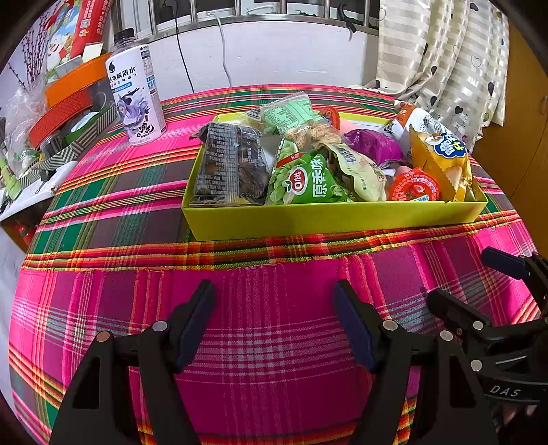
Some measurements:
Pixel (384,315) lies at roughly 10.9 cm from the camera.
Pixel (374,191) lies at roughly 13.0 cm from the camera.
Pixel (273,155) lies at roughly 15.2 cm from the camera.
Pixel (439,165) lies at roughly 13.0 cm from the camera.
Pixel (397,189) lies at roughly 13.8 cm from the camera.
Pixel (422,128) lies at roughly 16.3 cm from the camera.
